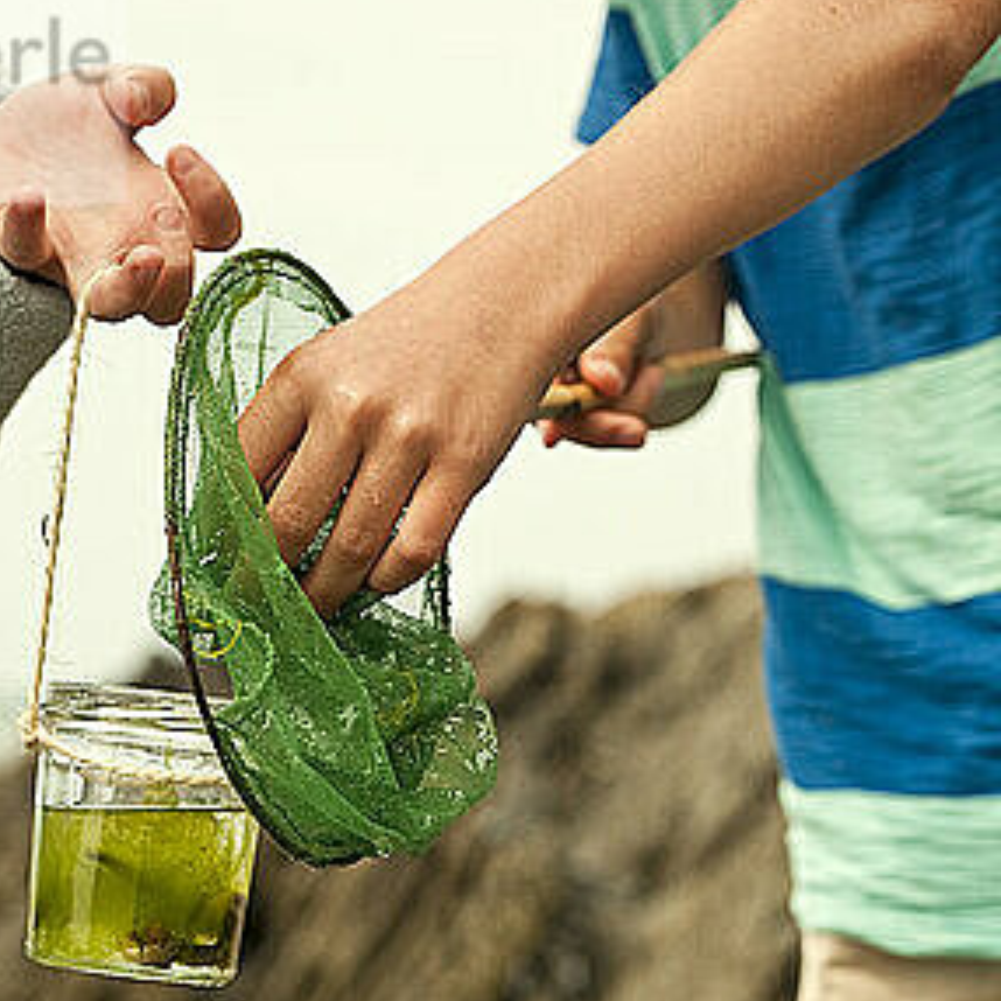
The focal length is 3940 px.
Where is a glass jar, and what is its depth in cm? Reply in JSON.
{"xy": [138, 841], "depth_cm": 134.7}
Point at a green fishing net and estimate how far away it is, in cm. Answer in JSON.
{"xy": [250, 617], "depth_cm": 126.1}
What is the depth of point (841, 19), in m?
1.31
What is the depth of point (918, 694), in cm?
158.5
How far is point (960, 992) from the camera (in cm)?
160.5
